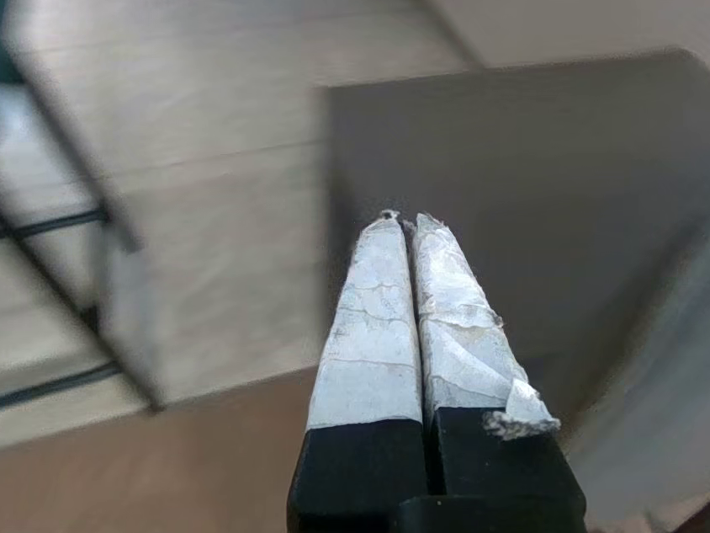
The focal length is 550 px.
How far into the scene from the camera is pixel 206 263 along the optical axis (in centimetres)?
112.5

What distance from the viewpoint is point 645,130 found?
50.5cm

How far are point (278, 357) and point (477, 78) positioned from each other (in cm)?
63.0

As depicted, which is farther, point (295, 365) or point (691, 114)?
point (295, 365)

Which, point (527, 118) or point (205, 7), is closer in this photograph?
point (527, 118)

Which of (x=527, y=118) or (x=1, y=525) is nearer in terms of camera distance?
(x=527, y=118)

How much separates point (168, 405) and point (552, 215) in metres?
0.75

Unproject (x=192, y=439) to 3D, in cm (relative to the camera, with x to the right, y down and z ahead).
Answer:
(-26.9, 28.5, 89.9)

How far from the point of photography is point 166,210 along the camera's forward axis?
3.990 ft

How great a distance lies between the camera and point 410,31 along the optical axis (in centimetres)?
176.2

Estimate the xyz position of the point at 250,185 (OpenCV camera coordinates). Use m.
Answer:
(-0.246, -0.190, 1.279)

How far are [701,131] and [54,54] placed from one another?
170.2 cm

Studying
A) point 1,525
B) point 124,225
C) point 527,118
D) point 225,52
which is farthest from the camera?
point 225,52

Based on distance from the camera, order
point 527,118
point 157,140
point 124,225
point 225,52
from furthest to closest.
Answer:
point 225,52 → point 157,140 → point 124,225 → point 527,118

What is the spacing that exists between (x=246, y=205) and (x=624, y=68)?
0.85 meters

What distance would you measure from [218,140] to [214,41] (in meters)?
0.48

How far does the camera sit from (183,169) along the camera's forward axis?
4.273 feet

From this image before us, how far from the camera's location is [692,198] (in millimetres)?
450

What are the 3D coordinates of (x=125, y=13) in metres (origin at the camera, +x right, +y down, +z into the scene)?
(-0.746, -0.825, 1.756)

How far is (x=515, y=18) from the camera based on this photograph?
128.2 cm

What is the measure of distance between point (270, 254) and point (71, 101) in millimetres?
781

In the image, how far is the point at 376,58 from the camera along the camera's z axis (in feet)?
5.42

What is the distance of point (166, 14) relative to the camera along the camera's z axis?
1762mm
